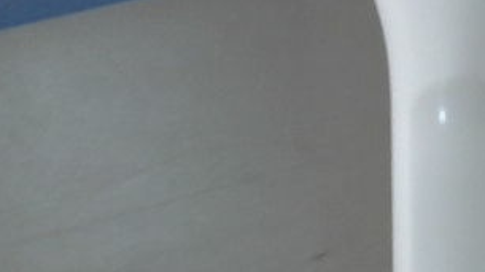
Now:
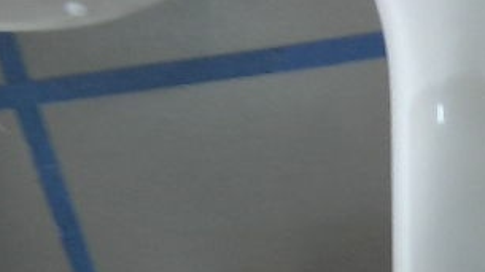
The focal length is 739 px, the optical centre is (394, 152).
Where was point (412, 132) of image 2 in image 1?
moved
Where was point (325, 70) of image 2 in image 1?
out of view
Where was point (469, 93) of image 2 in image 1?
moved
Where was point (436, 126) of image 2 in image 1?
moved
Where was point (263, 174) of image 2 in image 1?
out of view
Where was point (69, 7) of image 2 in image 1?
out of view
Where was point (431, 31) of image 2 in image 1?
moved
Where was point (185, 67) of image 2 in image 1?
out of view
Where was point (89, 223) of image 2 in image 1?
out of view
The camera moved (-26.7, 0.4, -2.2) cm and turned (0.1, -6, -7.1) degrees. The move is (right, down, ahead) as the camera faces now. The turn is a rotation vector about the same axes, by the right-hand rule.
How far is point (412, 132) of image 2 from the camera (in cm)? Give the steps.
In image 1: it moved, so can't triangulate
Depth by eye: about 12.6 cm
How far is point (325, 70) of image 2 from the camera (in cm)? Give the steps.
In image 1: out of view, so can't triangulate
Depth by eye: about 26.9 cm
